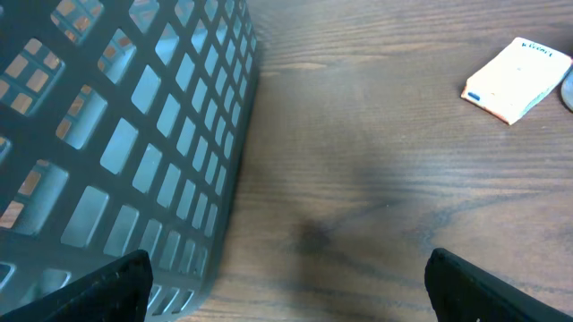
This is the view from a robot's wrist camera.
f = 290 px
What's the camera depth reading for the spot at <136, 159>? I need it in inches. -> approximately 5.6 inches
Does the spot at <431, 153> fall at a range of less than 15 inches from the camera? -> yes
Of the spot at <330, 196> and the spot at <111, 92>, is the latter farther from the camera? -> no
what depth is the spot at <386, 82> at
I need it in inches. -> approximately 12.7 inches
